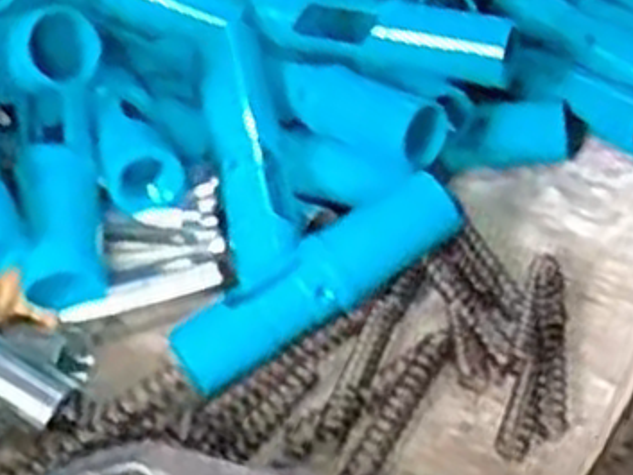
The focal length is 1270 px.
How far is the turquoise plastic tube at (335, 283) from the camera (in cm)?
49.3
